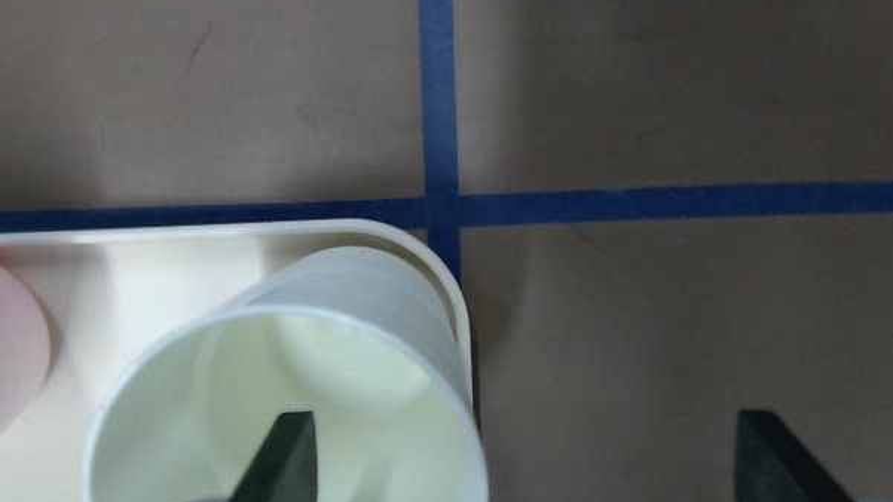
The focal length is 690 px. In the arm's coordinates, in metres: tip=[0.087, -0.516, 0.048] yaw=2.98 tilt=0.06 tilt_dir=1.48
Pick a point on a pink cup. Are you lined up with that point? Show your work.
Pink cup: at (24, 331)
Going straight down, the gripper lands at: (518, 334)
Offset right in the picture ≈ -0.145 m
Offset up in the picture ≈ 0.007 m
Picture right, in the arm's axes = (cos(yaw), sin(yaw)) = (cos(2.98), sin(2.98)) = (-0.987, 0.161)
Picture up, in the arm's axes = (-sin(yaw), cos(yaw)) = (-0.161, -0.987)
Move = offset right × picture right + offset up × picture up = -0.145 × (-0.987, 0.161) + 0.007 × (-0.161, -0.987) = (0.142, -0.030) m
Target = tip + move = (0.087, -0.516) + (0.142, -0.030) = (0.229, -0.546) m
Distance to move = √(0.142² + (-0.030)²) = 0.145 m
Lined up (within 0.02 m)? 0.145 ≥ 0.02, so no
